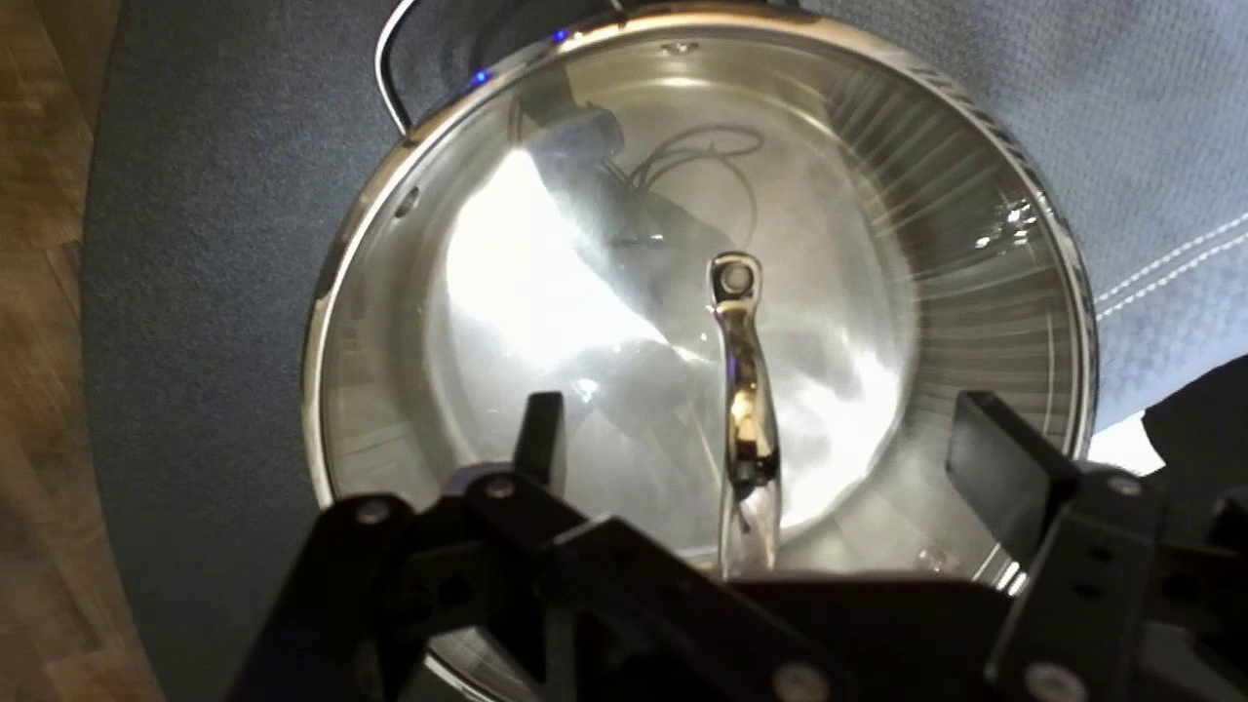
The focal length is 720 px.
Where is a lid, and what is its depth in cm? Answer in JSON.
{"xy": [682, 137], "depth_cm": 28.7}
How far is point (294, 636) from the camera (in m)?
0.08
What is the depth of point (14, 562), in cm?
132.0
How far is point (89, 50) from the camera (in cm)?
112.5
